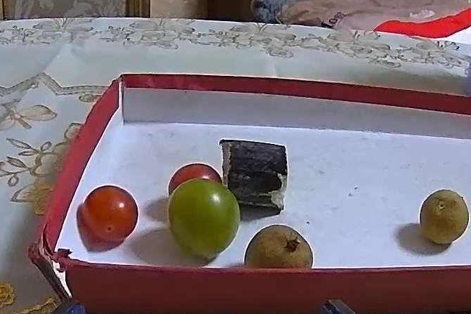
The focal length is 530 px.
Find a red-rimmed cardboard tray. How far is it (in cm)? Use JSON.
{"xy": [370, 152], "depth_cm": 34.4}
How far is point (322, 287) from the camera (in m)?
0.196
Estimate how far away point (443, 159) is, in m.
0.341
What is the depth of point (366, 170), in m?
0.324
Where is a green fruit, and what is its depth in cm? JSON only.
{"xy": [444, 216], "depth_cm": 24.8}
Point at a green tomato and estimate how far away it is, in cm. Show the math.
Location: (202, 206)
Edges: (175, 189), (229, 243)
Span in the image = sqrt((229 - 175)^2 + (243 - 189)^2) = 76 px
Actual span ≈ 3.4 cm
Depth = focal length * actual span / span in the image = 530 * 3.4 / 76 = 23.7 cm
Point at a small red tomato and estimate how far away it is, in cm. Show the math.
Location: (109, 213)
Edges: (89, 193), (130, 234)
Span in the image = sqrt((130 - 89)^2 + (234 - 193)^2) = 58 px
Actual span ≈ 2.7 cm
Depth = focal length * actual span / span in the image = 530 * 2.7 / 58 = 24.7 cm
